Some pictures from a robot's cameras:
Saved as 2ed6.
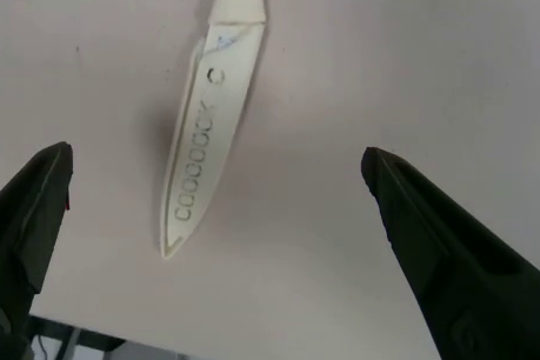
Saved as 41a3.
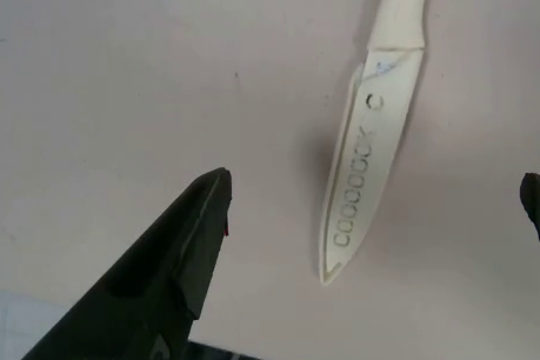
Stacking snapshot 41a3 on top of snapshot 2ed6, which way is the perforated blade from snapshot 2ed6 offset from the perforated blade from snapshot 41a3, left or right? left
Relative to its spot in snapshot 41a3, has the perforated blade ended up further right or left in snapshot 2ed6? left
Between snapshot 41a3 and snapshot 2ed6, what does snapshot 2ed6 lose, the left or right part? left
